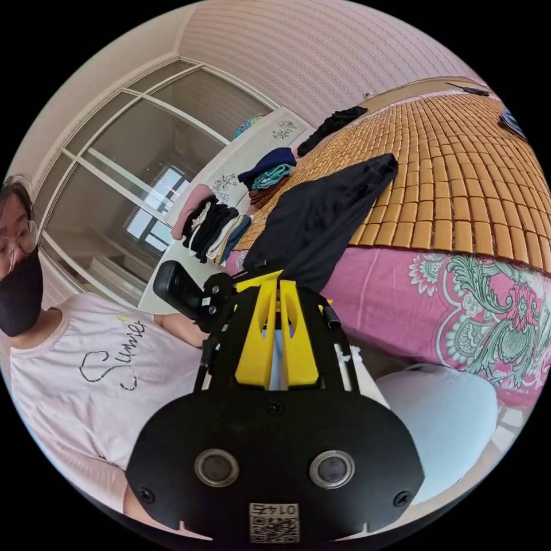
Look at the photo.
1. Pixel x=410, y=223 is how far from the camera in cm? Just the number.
15.9
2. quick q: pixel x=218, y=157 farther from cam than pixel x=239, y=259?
yes
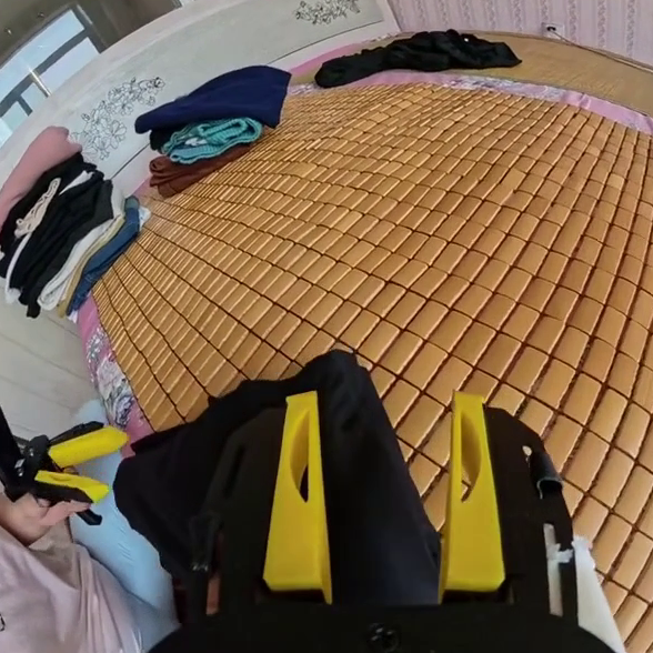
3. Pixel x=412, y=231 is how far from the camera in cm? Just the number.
36.4
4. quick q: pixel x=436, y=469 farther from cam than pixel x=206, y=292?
no
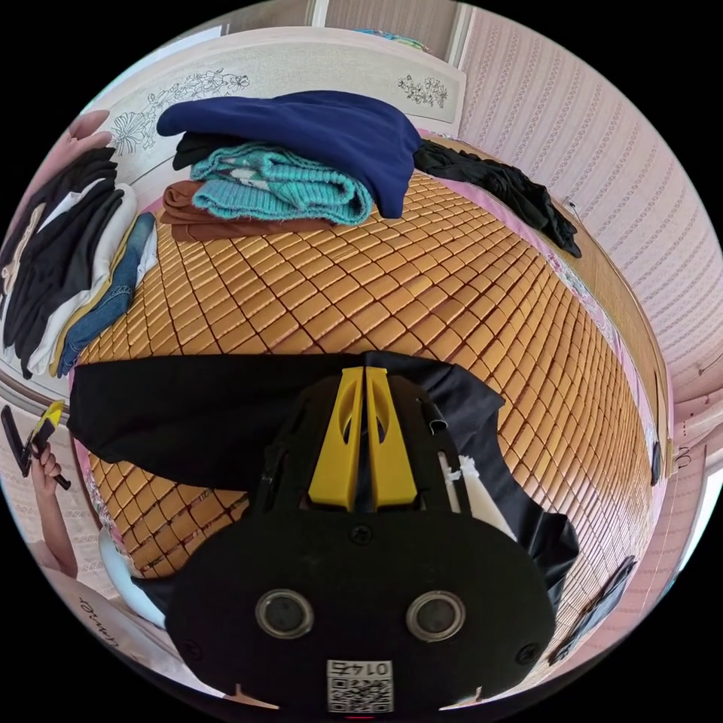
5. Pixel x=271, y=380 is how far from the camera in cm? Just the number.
18.6
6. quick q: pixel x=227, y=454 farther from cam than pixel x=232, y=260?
no
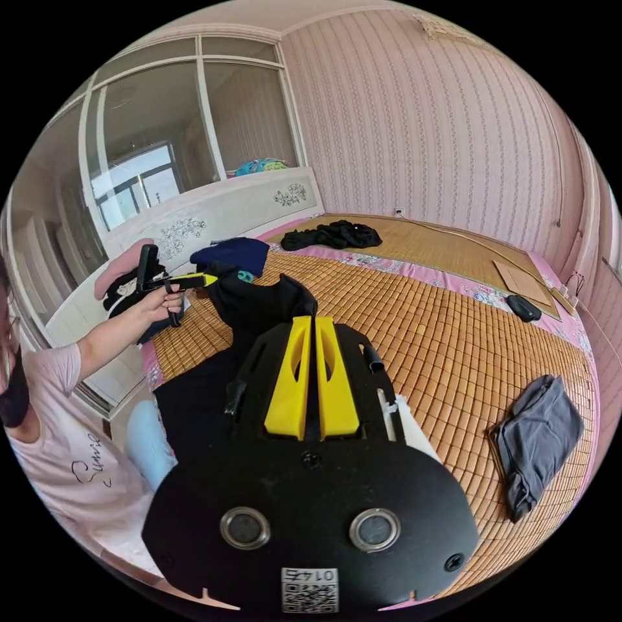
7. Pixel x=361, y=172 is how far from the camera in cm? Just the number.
130.0
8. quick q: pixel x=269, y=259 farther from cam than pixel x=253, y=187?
no
